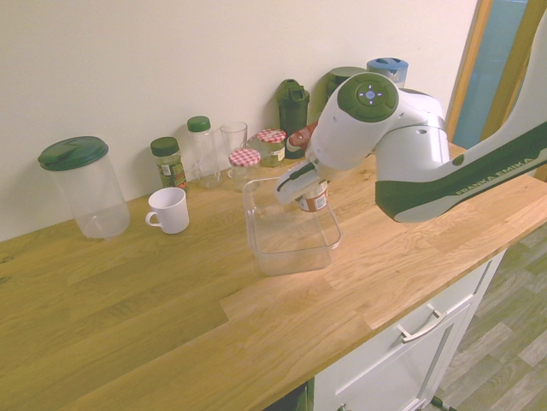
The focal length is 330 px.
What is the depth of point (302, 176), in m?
0.55
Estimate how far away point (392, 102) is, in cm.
39.1
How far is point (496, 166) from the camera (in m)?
0.34
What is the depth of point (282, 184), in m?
0.53
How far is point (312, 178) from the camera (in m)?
0.55
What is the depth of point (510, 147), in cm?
31.8
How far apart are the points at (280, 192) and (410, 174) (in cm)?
22.1
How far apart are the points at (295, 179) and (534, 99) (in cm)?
31.1
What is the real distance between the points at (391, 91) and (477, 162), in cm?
12.5
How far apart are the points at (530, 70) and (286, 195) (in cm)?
34.6
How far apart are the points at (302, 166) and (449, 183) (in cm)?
23.7
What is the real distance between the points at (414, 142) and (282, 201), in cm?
23.8
